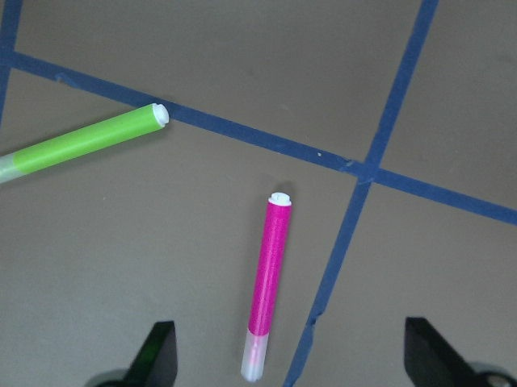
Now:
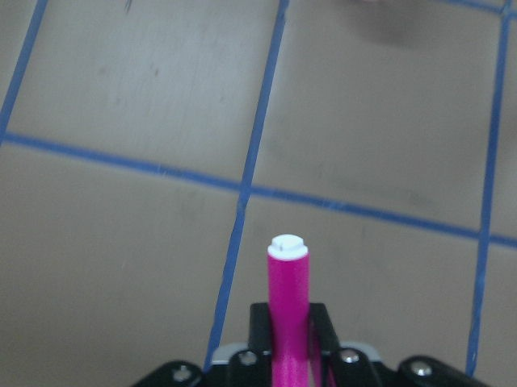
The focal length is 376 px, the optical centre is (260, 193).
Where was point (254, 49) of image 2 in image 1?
out of view
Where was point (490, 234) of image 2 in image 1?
out of view
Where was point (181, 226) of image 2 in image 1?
out of view
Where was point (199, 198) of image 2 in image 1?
out of view
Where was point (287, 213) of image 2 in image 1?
out of view
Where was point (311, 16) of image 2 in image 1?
out of view
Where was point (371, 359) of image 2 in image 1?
on the gripper
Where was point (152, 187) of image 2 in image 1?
out of view
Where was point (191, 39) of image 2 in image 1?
out of view
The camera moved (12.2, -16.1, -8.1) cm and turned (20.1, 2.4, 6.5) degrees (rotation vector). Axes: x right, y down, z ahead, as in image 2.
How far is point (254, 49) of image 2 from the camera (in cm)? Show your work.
In image 1: out of view, so can't triangulate
Estimated depth ~ 38.3 cm
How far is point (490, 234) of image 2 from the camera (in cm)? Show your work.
In image 1: out of view, so can't triangulate
Estimated depth ~ 36.8 cm
